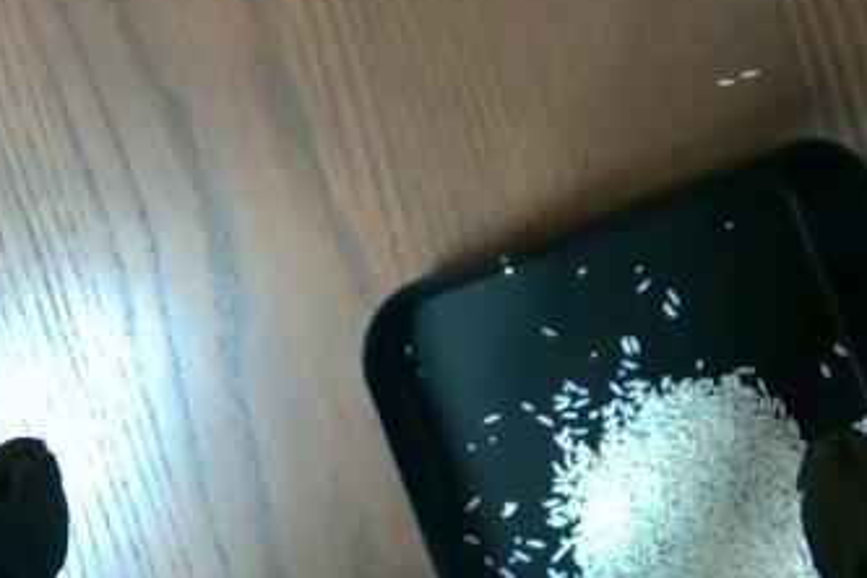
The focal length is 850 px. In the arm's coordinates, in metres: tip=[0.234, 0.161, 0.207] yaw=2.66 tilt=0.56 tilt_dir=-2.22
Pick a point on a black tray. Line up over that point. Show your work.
Black tray: at (771, 246)
Spot straight below the gripper: (363, 329)
Error right in the picture ~ 0.154 m
Error up in the picture ~ 0.031 m
Picture right, in the arm's axes = (cos(yaw), sin(yaw)) = (cos(2.66), sin(2.66)) = (-0.886, 0.463)
Picture up, in the arm's axes = (-sin(yaw), cos(yaw)) = (-0.463, -0.886)
Move = error right * picture right + error up * picture up = 0.154 * (-0.886, 0.463) + 0.031 * (-0.463, -0.886) = (-0.151, 0.044) m
Target = tip + move = (0.234, 0.161) + (-0.151, 0.044) = (0.083, 0.205) m
Length of the move = sqrt((-0.151)**2 + 0.044**2) = 0.157 m
Lined up before moving (within 0.02 m)? 0.157 >= 0.02, so no
